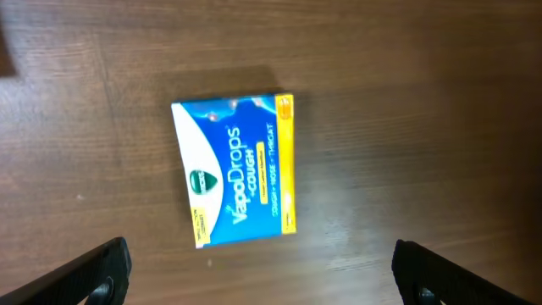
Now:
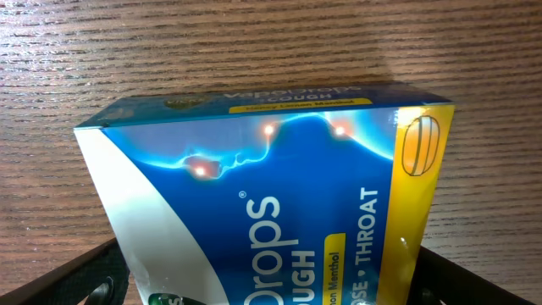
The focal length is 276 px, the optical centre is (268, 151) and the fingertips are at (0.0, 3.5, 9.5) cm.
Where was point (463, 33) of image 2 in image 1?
[305, 71]
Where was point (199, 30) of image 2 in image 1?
[206, 73]
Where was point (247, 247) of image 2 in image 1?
[229, 148]
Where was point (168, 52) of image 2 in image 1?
[194, 81]
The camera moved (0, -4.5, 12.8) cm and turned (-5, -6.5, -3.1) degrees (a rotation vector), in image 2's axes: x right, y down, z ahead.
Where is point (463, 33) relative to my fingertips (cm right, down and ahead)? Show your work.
Match in image 1: (305, 71)
Lens distortion: small
Corrected for the turn = (305, 71) rotated by (5, 6.5, 3.1) degrees = (344, 45)
Shift in x = 344 - 463 = -119 px
Pixels from centre = 344 - 268 = 76 px
Depth = (focal length * move right - pixels from centre * move ahead) / shift = (276 * 0 - 76 * 12.8) / (-119) = (0 - 972.8) / (-119) = -972.8 / (-119) = 8.2 cm
Right of the camera = (x - centre x) * depth / focal length = (463 - 268) * 8.2 / 276 = 5.8 cm
Down from the camera = (y - centre y) * depth / focal length = (33 - 151) * 8.2 / 276 = -3.5 cm
From the fingertips = (right, down, depth) - fingertips = (5.8, -3.5, 8.2) - (0.0, 3.5, 9.5) = (5.8, -7.0, -1.3) cm
If I closed now, would that point be between the fingertips? no
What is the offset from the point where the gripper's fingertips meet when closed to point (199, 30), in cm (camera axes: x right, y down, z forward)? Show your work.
Match in image 1: (206, 73)
Lens distortion: small
Corrected for the turn = (206, 73) rotated by (5, 6.5, 3.1) degrees = (242, 45)
Shift in x = 242 - 199 = 43 px
Pixels from centre = 242 - 268 = -26 px
Depth = (focal length * move right - pixels from centre * move ahead) / shift = (276 * 0 - (-26) * 12.8) / 43 = (0 - (-332.8)) / 43 = 332.8 / 43 = 7.7 cm
Right of the camera = (x - centre x) * depth / focal length = (199 - 268) * 7.7 / 276 = -1.9 cm
Down from the camera = (y - centre y) * depth / focal length = (30 - 151) * 7.7 / 276 = -3.4 cm
From the fingertips = (right, down, depth) - fingertips = (-1.9, -3.4, 7.7) - (0.0, 3.5, 9.5) = (-1.9, -6.9, -1.8) cm
If I closed now, would that point be between the fingertips? no
